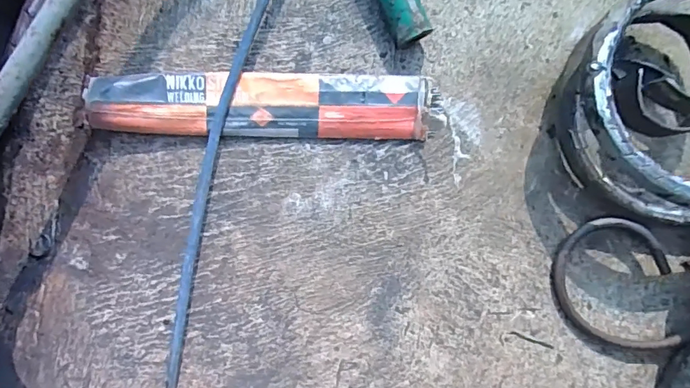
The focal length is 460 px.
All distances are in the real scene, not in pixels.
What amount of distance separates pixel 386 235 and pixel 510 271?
118 mm

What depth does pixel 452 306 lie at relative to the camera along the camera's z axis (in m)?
0.441

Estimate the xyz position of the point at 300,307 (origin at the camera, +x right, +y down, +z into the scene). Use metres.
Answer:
(-0.042, 0.103, 0.420)

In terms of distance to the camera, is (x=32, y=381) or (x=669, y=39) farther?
(x=669, y=39)

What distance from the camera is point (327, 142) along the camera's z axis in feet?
1.384

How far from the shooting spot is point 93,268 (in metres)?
0.390

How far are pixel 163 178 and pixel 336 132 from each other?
0.163m

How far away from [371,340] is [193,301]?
16.5cm

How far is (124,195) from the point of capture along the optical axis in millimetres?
395

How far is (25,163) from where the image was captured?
380 millimetres

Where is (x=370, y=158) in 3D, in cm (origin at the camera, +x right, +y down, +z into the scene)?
(2.1, -3.3, 42.8)

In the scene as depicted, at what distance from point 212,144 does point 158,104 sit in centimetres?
5.8

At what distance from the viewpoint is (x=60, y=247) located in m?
0.386

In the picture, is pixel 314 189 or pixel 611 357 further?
pixel 611 357

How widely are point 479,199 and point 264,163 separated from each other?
0.201 metres

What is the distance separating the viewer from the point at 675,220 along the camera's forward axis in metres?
0.436

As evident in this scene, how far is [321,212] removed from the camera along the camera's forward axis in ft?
1.384

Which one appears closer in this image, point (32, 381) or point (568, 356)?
point (32, 381)

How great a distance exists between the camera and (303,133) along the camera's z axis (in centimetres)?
41.3

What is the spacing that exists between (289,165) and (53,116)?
221mm

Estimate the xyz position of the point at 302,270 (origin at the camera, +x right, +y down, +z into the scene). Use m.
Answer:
(-0.041, 0.070, 0.420)
